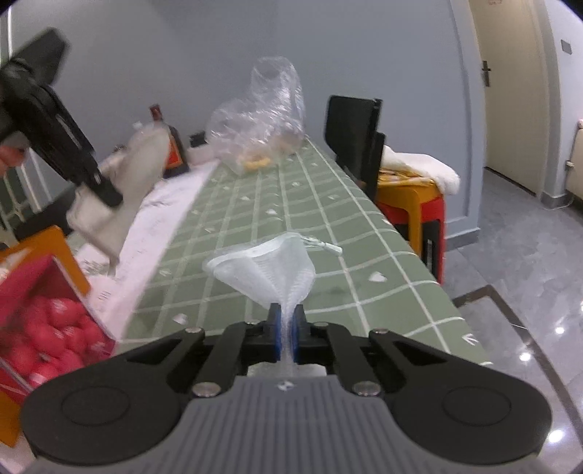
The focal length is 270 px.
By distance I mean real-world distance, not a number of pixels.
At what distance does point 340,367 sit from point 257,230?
12.17 inches

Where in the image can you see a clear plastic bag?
[262, 123]

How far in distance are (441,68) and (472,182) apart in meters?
0.58

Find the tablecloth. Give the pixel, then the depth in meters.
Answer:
(291, 204), 0.410 meters

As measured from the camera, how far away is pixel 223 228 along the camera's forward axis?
1.302ft

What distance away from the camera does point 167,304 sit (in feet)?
0.90

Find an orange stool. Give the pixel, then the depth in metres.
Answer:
(411, 197), 0.742 metres

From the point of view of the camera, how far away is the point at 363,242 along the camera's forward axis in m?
0.28

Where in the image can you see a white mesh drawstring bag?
(269, 269)

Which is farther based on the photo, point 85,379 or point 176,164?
point 176,164

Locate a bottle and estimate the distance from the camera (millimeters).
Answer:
(175, 156), 775 millimeters

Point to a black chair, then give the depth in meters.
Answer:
[355, 134], 0.515 meters

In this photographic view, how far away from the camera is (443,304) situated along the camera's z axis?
0.19 meters

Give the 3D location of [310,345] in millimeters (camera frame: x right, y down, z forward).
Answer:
(8, 34, 90)

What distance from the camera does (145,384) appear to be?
0.05m

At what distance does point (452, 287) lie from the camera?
1.08m

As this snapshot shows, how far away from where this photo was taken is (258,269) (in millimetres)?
164

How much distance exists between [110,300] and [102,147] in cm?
89.7

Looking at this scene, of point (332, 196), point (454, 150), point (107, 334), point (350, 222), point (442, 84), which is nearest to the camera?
point (107, 334)

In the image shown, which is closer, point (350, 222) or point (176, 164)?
point (350, 222)

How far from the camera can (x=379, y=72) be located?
2.757 ft

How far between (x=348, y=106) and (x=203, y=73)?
1.850ft

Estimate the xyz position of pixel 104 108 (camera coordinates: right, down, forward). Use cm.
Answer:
(-72.0, -53.4, 79.0)
